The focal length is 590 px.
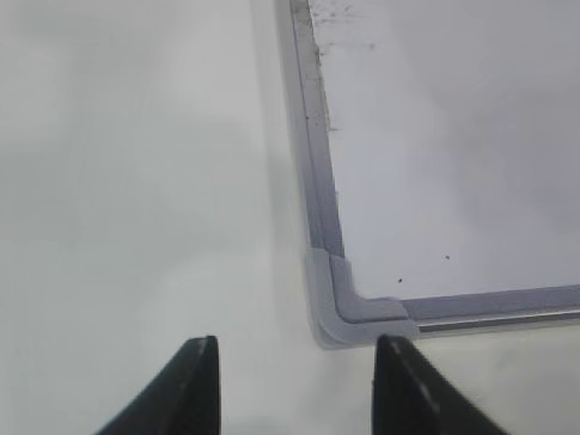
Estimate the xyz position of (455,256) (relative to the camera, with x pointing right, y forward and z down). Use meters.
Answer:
(0.082, 0.293, 0.019)

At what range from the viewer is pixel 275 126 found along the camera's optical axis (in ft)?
1.055

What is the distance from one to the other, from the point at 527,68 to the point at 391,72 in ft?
0.252

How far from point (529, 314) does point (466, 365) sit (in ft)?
0.125

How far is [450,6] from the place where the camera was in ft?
1.125

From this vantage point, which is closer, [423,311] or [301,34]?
[423,311]

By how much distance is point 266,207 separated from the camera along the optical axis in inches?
12.04

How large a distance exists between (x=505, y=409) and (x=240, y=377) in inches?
4.96

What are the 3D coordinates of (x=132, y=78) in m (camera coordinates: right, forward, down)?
(-0.087, 0.327, -0.077)

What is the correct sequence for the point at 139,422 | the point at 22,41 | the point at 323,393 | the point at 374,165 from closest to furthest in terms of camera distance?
the point at 139,422 → the point at 323,393 → the point at 374,165 → the point at 22,41

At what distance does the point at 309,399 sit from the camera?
0.275m

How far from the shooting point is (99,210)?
0.987 feet

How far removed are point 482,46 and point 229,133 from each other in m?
0.151

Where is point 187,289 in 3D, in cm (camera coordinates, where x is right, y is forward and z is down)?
(-5.1, 29.0, 3.6)

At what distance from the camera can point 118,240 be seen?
11.66 inches

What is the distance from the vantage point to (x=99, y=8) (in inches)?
13.43

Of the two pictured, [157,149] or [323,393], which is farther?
[157,149]

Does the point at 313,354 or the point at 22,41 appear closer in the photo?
the point at 313,354

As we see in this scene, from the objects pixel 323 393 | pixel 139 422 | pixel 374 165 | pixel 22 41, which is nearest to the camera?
pixel 139 422

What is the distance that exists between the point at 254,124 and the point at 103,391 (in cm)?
15.5

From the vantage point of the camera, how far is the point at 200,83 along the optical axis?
0.328 metres

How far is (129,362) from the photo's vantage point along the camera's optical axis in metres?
0.277

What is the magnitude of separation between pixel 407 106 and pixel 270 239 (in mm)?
104
